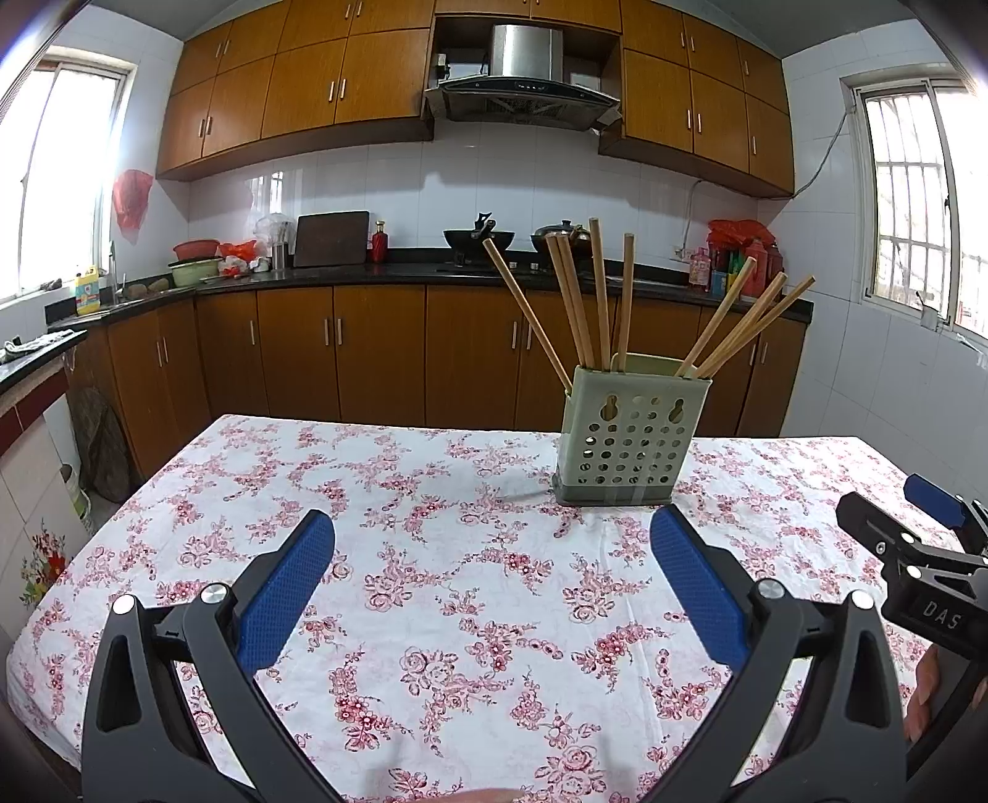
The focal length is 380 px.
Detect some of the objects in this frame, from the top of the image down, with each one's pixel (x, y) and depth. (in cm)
1. wooden cabinet: [380, 332], 144.4 cm
2. wooden cabinet: [473, 336], 147.2 cm
3. wooden cabinet: [296, 340], 143.0 cm
4. wooden cabinet: [230, 349], 142.2 cm
5. wooden cabinet: [776, 359], 154.5 cm

